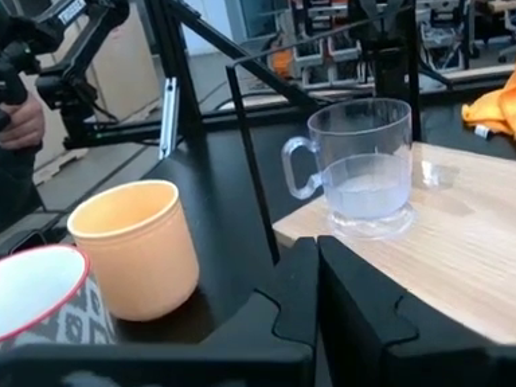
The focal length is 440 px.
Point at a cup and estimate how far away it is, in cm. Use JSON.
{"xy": [137, 239], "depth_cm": 31.1}
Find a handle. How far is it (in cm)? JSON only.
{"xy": [294, 145], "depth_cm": 29.3}
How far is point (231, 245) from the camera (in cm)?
42.6
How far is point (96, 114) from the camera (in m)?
0.86
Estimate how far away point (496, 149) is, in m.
0.50
